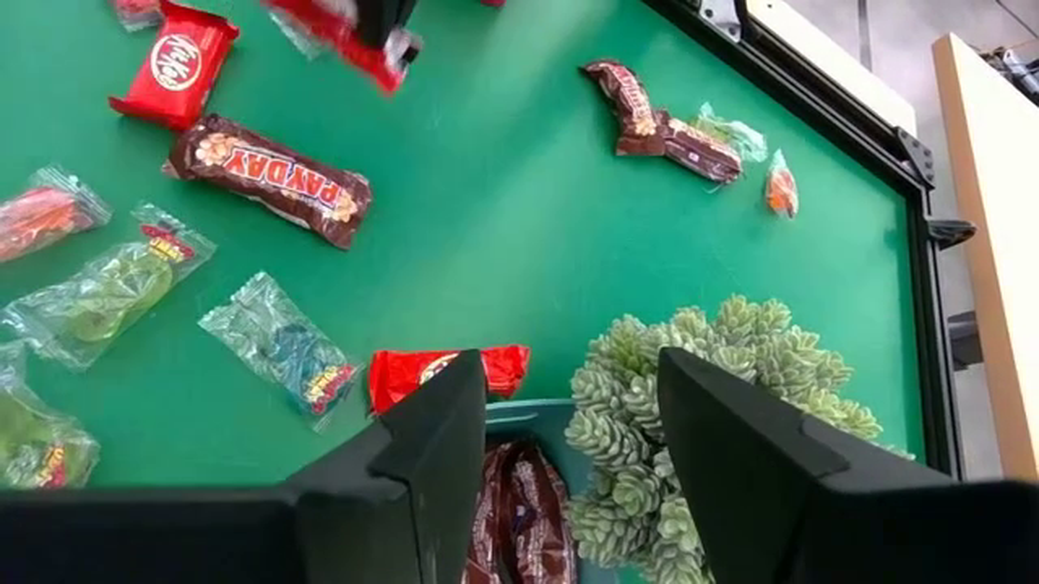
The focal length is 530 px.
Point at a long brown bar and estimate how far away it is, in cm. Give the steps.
Position in the image: (268, 176)
Edges: (259, 202), (284, 146)
Size in the image = √((284 − 259)² + (202 − 146)²) = 61 px
True size ≈ 3.2 cm
Distance = focal length × true size ÷ size in the image = 530 × 3.2 ÷ 61 = 27.8 cm
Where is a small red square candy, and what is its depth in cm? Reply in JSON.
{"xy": [174, 64], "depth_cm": 27.1}
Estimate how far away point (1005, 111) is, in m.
0.757
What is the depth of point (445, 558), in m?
0.073
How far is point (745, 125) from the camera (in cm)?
48.8
